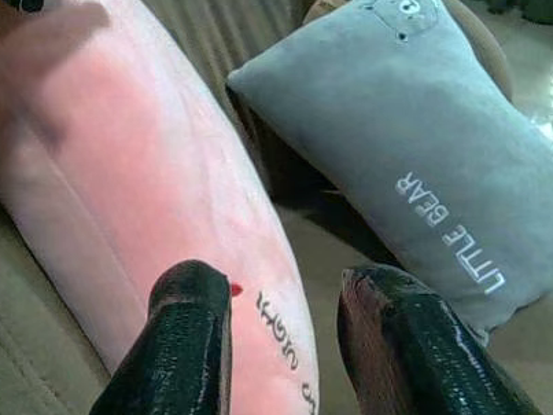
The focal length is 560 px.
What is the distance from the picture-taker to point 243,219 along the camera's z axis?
0.379 meters

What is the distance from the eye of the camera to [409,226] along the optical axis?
573 millimetres

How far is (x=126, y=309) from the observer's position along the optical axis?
0.331 metres

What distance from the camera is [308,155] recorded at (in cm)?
63.0

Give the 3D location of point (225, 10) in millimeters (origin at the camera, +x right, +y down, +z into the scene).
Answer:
(-60, -228, 658)

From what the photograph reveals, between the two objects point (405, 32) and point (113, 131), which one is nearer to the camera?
point (113, 131)

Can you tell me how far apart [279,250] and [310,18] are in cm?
41.0

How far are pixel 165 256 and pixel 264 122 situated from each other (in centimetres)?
38.4

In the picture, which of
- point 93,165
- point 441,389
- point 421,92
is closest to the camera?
point 441,389

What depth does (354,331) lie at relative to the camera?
0.316ft

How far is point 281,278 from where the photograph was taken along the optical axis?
390mm

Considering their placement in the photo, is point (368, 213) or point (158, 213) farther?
point (368, 213)

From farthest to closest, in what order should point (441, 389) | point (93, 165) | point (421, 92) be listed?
point (421, 92) > point (93, 165) > point (441, 389)

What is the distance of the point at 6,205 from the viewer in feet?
1.087

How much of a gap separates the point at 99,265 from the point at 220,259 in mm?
74

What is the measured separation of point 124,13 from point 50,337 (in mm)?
206

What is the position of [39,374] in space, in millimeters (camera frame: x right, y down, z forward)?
(-129, 90, 290)

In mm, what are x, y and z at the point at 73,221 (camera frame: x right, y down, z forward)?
(-120, 9, 323)

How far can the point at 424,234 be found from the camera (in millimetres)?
566

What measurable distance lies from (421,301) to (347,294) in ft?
0.083

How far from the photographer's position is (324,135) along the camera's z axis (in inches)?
23.82

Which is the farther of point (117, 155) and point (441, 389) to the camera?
point (117, 155)
